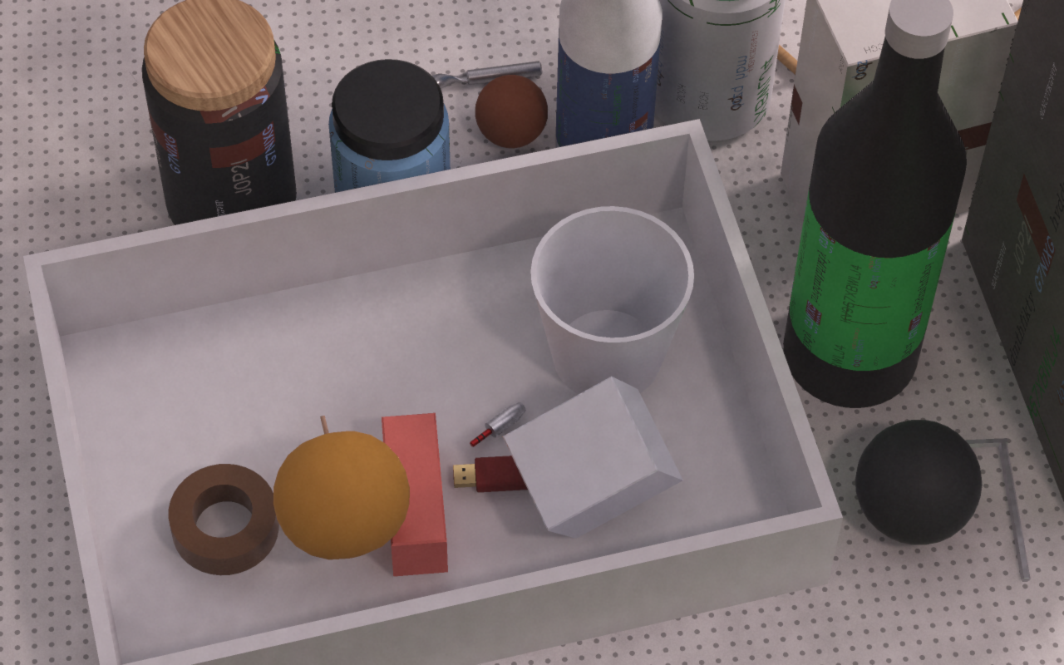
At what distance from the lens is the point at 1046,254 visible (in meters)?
1.406

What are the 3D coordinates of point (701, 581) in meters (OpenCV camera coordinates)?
(0.088, 0.129, 1.389)

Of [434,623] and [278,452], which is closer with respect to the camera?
[434,623]

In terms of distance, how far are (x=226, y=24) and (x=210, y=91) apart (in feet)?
0.148

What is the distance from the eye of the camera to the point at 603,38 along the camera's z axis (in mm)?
1456

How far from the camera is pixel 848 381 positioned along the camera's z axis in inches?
57.75

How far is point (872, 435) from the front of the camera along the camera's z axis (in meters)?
1.480

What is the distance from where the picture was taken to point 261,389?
1.489 metres

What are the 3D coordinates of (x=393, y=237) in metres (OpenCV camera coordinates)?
(-0.078, -0.053, 1.508)

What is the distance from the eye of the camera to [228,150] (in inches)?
57.29

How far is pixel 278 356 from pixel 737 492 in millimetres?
268

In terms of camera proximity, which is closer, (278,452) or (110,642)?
(110,642)

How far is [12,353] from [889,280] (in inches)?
19.37

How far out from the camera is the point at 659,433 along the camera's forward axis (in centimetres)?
143.5

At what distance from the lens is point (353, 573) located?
1429mm

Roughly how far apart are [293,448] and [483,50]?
296 millimetres

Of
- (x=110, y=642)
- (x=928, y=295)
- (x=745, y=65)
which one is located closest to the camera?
(x=110, y=642)
